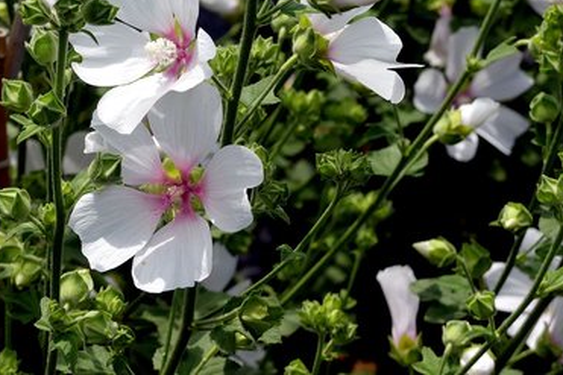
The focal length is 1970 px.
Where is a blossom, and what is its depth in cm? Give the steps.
Pixel: (167, 193)
Endpoints: (110, 269), (220, 97)
Apparent size = √((220 - 110)² + (269 - 97)²) = 204 px
Actual size ≈ 7.4 cm
Distance = focal length × actual size / apparent size = 1970 × 7.4 / 204 = 71.5 cm
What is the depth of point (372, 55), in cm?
70.6
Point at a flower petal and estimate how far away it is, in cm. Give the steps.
Pixel: (114, 223)
Endpoints: (82, 245), (158, 196)
Apparent size = √((158 - 82)² + (245 - 196)²) = 90 px
Actual size ≈ 3.3 cm
Distance = focal length × actual size / apparent size = 1970 × 3.3 / 90 = 72.2 cm
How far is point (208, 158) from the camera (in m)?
0.723
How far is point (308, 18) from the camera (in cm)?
71.5
